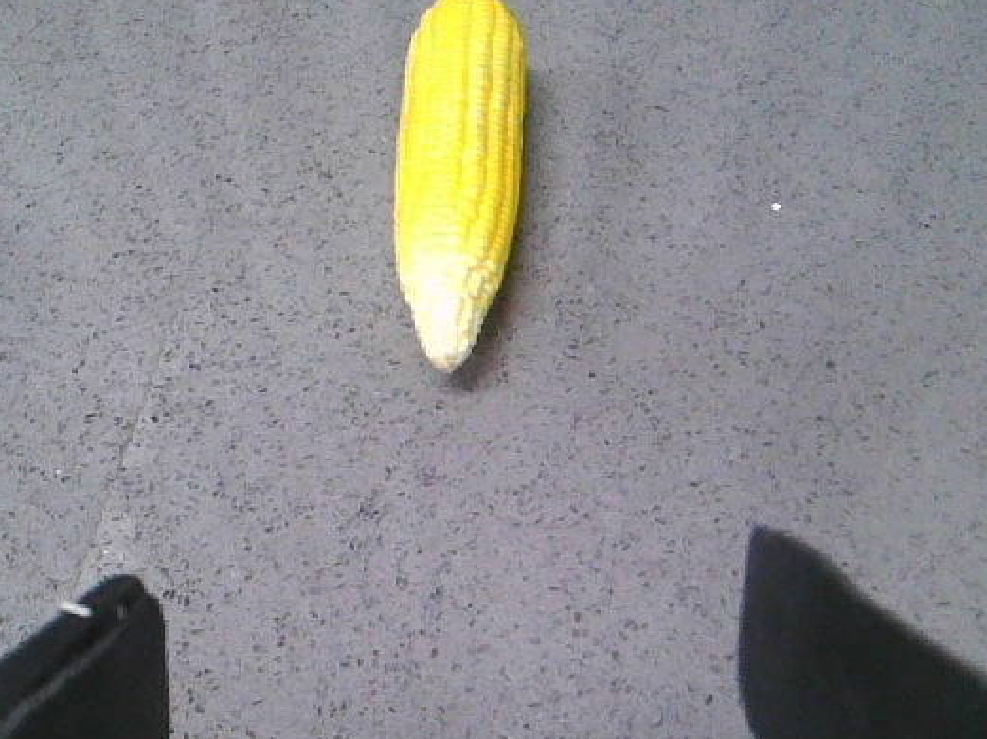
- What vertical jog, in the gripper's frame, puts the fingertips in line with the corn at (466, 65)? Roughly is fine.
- up: 6 cm
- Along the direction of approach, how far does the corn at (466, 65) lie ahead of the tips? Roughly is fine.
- 28 cm
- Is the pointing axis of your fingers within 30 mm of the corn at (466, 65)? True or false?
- false
